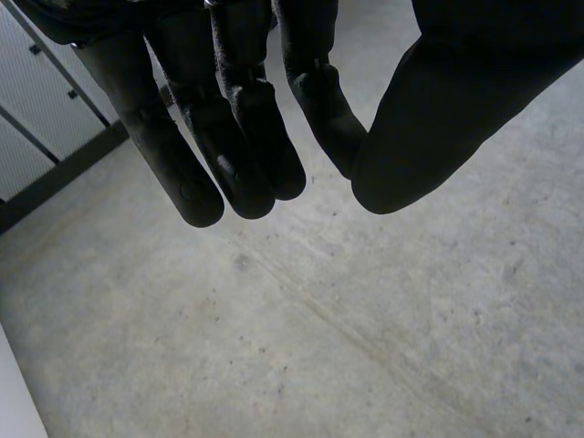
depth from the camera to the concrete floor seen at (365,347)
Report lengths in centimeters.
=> 70.9cm.
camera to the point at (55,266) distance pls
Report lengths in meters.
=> 1.051m.
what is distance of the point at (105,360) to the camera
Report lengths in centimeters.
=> 84.0cm.
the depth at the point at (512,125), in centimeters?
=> 92.5cm.
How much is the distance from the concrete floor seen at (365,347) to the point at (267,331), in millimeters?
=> 211mm.
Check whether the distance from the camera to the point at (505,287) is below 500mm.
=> No.
